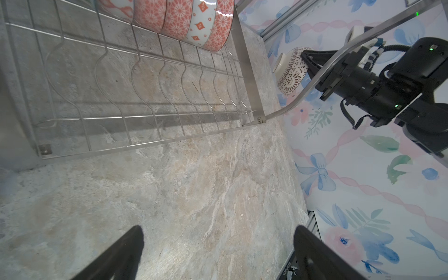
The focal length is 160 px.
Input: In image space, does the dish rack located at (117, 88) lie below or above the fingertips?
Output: above
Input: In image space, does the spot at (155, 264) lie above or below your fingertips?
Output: below
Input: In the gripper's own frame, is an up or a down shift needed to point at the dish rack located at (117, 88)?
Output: up
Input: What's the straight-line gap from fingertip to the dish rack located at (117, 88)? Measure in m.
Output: 0.235 meters
